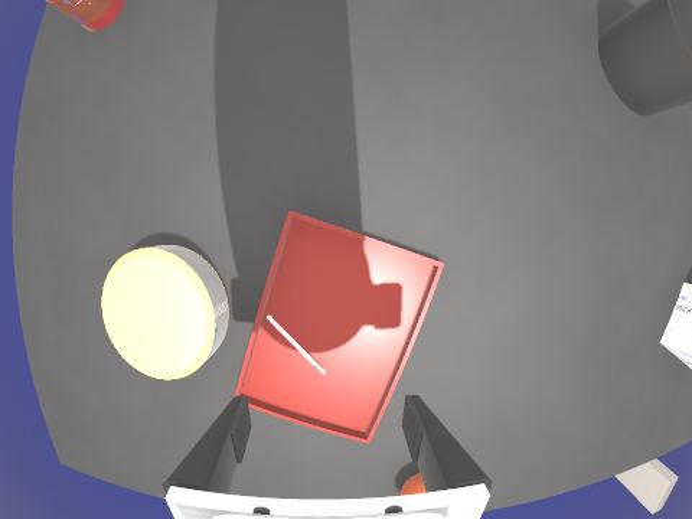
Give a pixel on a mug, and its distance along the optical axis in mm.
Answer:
(652, 64), 148 mm

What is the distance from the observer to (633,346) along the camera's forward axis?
0.224 meters

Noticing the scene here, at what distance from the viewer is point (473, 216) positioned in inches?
8.37

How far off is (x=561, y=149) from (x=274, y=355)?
24.7 cm

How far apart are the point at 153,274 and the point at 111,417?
0.163 metres

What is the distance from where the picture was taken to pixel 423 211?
21.2 cm

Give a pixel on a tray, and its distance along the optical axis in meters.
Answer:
(338, 325), 0.217 meters

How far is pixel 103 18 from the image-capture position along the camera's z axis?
183 mm

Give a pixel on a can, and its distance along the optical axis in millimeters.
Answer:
[165, 310], 183 millimeters

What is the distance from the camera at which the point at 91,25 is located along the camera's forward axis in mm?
183

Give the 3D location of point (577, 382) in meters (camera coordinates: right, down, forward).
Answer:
(0.189, 0.100, 0.226)

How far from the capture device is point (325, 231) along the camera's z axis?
8.29 inches

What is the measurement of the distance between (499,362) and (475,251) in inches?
3.26

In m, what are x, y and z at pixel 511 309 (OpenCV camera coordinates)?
(0.114, 0.034, 0.219)

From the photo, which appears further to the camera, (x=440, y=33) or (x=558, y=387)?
(x=558, y=387)

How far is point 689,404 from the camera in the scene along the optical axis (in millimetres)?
234

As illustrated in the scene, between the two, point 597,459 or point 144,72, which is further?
point 597,459

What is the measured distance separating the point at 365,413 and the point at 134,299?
16.9cm

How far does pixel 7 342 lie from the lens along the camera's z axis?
1.053m
